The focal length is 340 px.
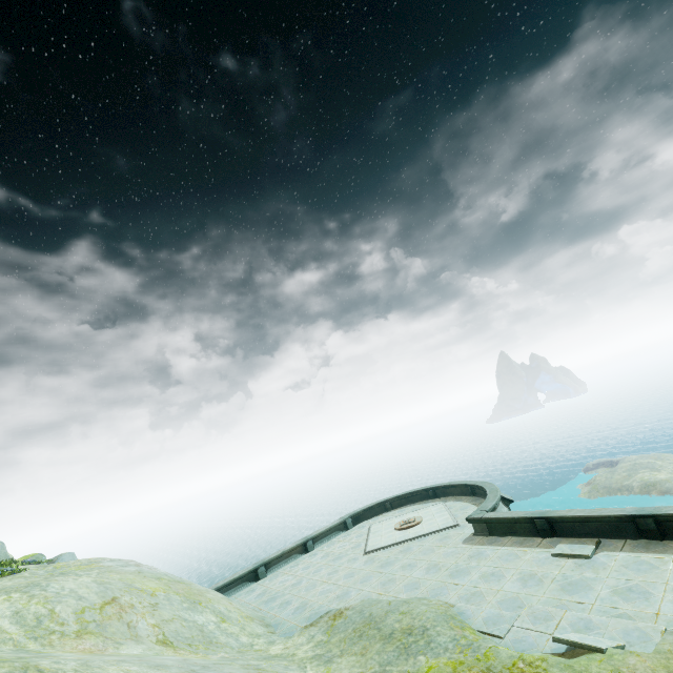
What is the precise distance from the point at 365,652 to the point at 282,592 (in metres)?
9.76

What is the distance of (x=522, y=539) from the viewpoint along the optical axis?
49.1 feet

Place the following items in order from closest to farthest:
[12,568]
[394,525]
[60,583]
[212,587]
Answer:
[60,583], [12,568], [212,587], [394,525]

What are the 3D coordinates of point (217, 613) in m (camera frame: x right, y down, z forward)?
(-4.92, 11.42, 13.87)

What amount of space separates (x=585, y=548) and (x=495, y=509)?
240 inches

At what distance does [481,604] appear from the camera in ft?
37.4

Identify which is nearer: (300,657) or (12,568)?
(300,657)

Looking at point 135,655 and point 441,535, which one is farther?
point 441,535

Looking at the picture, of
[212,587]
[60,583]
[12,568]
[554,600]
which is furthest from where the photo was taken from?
[212,587]

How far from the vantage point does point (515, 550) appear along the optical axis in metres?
14.2

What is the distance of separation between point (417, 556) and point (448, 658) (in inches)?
343

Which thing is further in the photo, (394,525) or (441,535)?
(394,525)

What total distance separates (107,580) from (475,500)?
20.8m

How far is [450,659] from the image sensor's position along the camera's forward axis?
857cm

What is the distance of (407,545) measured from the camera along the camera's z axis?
18781 millimetres

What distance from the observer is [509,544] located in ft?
49.1

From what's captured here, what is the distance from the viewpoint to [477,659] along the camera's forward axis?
831 centimetres

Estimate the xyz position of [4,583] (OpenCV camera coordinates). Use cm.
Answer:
(-1243, 924, 1261)

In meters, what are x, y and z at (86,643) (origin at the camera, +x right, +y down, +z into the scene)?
(-7.11, 8.73, 9.58)

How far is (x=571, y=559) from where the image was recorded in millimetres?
12219

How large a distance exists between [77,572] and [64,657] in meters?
8.77

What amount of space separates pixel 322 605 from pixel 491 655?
358 inches

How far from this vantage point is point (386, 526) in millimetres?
23172
